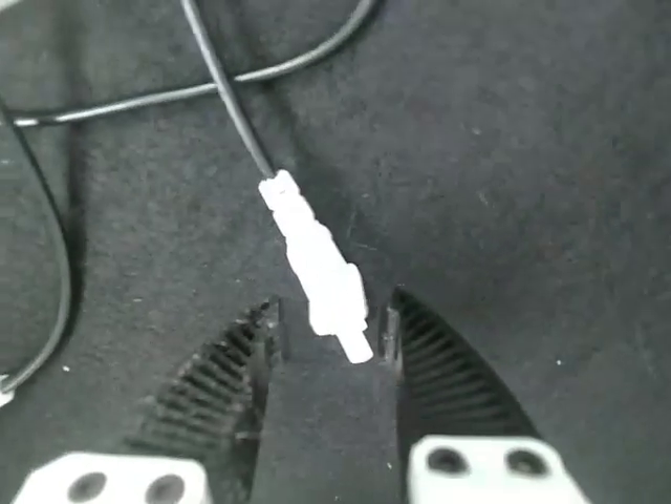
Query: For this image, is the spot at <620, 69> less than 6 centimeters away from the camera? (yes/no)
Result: no
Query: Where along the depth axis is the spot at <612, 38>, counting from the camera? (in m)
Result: 0.108 meters
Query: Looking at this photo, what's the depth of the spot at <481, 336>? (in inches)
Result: 5.6 inches
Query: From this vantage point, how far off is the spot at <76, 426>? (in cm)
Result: 16.2 centimeters
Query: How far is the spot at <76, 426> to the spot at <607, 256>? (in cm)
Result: 17.5 centimeters
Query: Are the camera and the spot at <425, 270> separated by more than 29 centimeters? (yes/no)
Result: no
